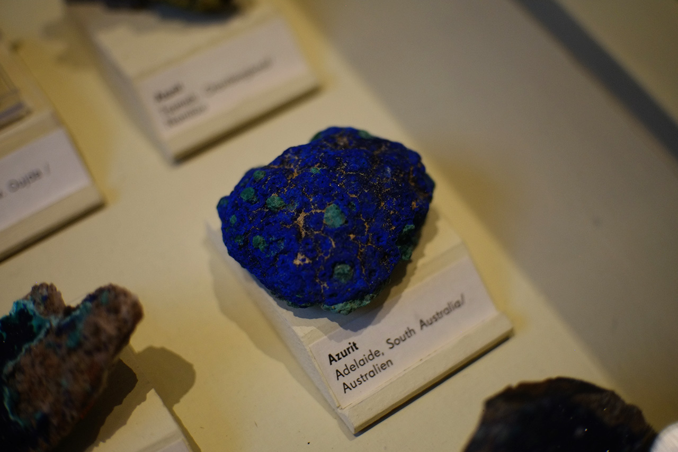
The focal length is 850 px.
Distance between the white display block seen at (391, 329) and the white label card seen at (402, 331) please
3 millimetres
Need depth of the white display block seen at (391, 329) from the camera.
246 millimetres
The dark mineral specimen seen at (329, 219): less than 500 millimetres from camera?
yes
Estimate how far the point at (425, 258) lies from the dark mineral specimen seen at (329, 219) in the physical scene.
38 millimetres
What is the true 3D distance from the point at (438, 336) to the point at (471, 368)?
16 millimetres
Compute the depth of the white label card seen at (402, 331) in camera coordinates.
247 millimetres
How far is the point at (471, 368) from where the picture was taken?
257 millimetres
